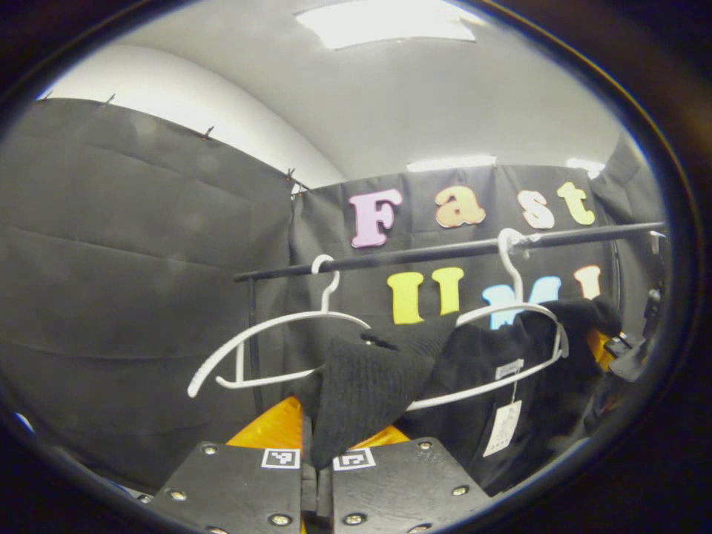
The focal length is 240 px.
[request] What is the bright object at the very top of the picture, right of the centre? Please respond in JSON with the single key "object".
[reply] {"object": "ceiling light"}
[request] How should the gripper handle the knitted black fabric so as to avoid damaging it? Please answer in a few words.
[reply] Grip gently, without pulling or snagging.
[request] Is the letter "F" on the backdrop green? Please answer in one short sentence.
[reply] No, the letter "F" is a pinkish-purple colour.
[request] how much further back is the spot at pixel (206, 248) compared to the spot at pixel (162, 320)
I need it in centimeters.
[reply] 23.5 cm
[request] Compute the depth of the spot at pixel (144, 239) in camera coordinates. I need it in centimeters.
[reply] 57.9 cm
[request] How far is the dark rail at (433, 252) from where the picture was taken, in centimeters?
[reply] 29.7 cm
